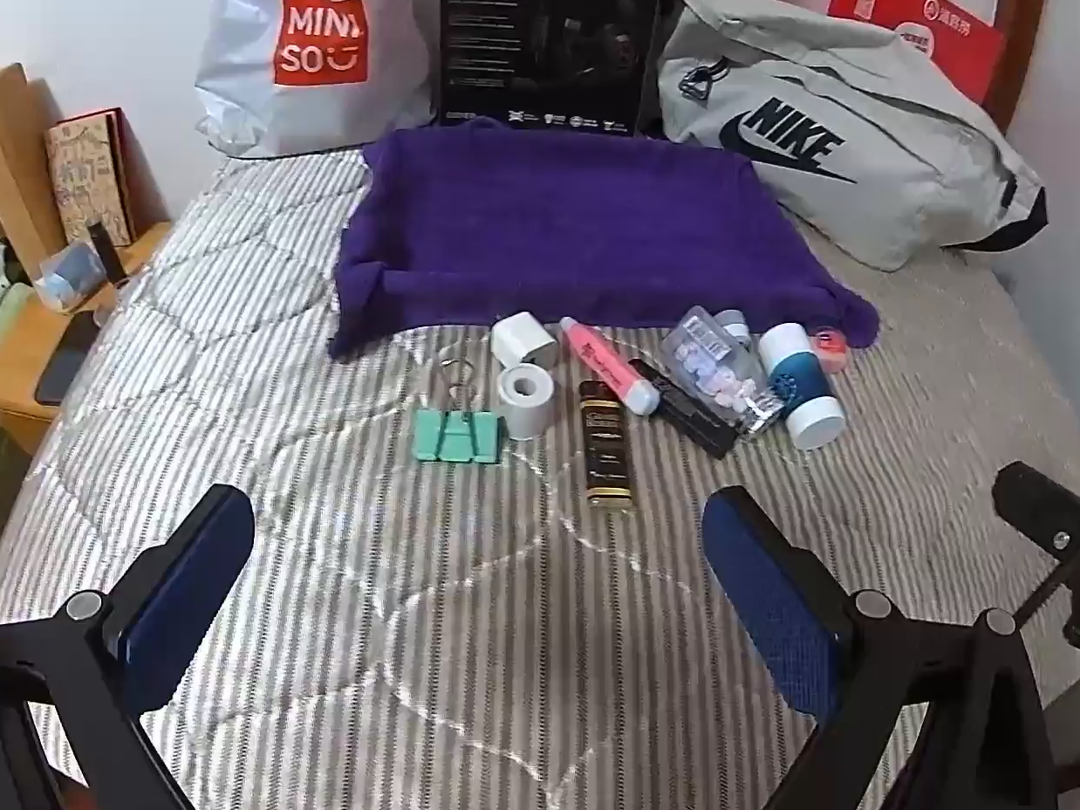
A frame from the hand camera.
Could you tell me the width of the white tape roll at (523, 386)?

A grasp on the white tape roll at (523, 386) requires a jaw opening of about 2.7 cm.

So how far away from us is the white tape roll at (523, 386) in this picture?

From the viewpoint of this photo, the white tape roll at (523, 386) is 28.0 cm away.

Need the white tape roll at (523, 386)'s length.

Measured along its longest side, the white tape roll at (523, 386) is about 3.9 cm.

Give me the depth of the Miniso bag at (315, 58).

The camera is separated from the Miniso bag at (315, 58) by 40.2 cm.

